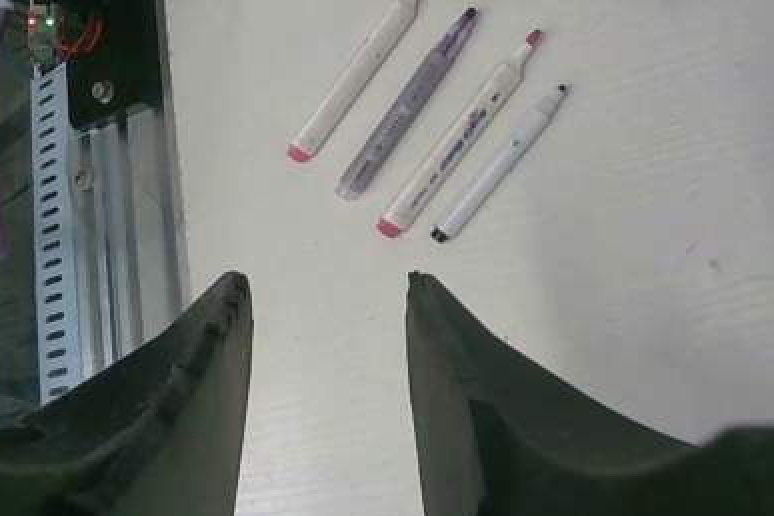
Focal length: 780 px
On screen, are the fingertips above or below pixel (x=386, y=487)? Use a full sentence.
In the picture, the fingertips are above pixel (x=386, y=487).
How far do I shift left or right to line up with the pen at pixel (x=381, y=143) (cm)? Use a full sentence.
For the fingers to line up with the pen at pixel (x=381, y=143), the hand should shift 2.1 cm to the right.
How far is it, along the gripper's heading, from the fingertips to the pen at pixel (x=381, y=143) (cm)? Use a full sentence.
Measured along the approach axis, the fingertips are short of the pen at pixel (x=381, y=143) by 16.9 cm.
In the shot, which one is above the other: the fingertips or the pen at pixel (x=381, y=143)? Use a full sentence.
The pen at pixel (x=381, y=143) appears above the fingertips in the shot.
